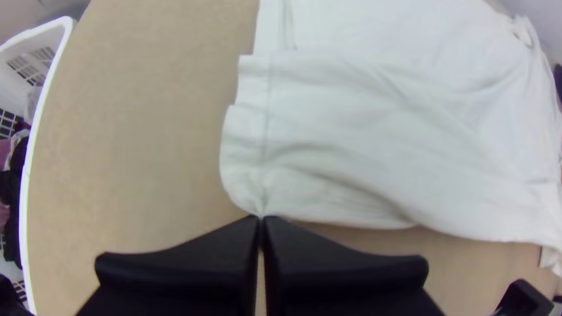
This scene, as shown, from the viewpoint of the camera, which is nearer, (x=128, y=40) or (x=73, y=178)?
(x=73, y=178)

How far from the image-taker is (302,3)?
0.654ft

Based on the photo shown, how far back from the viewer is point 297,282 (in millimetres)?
38

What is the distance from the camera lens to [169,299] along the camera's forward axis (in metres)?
0.037

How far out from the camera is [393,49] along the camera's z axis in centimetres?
19.7

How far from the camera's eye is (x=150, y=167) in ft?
0.536

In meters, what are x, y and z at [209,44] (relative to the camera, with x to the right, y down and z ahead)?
(-0.060, -0.099, 0.185)

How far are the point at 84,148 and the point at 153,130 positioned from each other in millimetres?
75

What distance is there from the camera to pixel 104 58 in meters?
0.176

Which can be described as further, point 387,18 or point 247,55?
point 387,18

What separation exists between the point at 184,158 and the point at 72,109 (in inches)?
5.45

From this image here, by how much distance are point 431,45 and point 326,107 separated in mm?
159

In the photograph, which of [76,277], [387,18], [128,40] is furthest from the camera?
[387,18]

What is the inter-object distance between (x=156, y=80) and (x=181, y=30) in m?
0.056

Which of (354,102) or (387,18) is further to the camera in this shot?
(387,18)

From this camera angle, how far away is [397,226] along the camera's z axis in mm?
169

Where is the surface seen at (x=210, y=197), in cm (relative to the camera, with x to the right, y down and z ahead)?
(-4.9, 2.8, 16.4)

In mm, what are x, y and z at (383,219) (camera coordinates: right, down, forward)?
(78, 46, 168)

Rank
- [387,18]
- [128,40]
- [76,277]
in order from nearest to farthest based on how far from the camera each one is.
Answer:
[76,277] → [128,40] → [387,18]

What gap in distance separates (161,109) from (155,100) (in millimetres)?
11

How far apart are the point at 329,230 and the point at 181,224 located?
4.21 inches

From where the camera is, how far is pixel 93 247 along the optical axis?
0.146m

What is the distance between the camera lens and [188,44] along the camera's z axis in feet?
0.602
